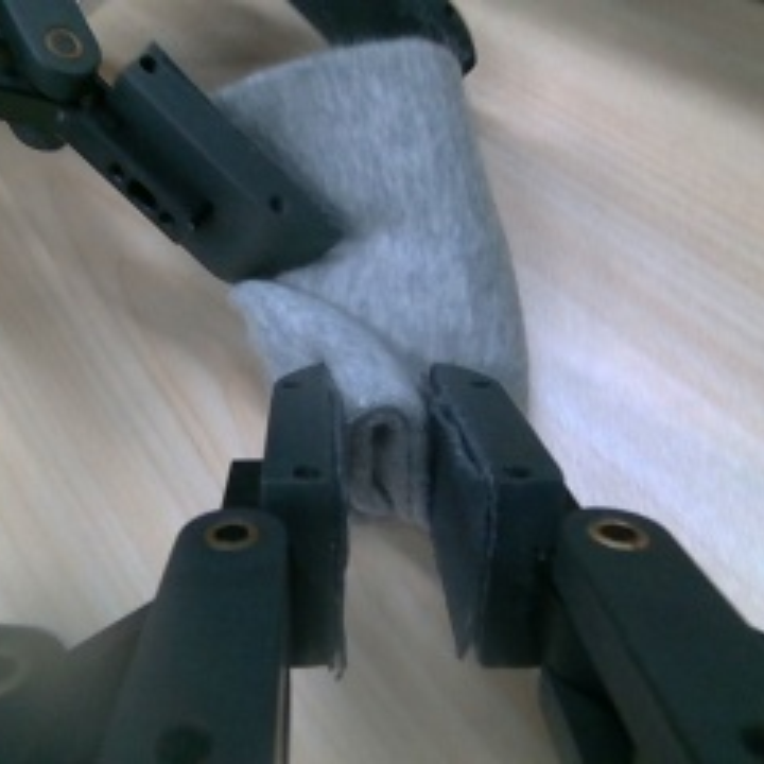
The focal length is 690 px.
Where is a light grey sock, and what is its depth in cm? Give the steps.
Position in the image: (399, 307)
Edges: (313, 58), (429, 492)
Size in pixels = √((429 - 313)² + (492 - 58)²) = 449 px
Physical size ≈ 6.0 cm
Depth = focal length × physical size / size in pixels = 690 × 6.0 / 449 = 9.2 cm
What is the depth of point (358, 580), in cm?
12.0
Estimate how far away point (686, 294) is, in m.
0.121
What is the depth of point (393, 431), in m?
0.090
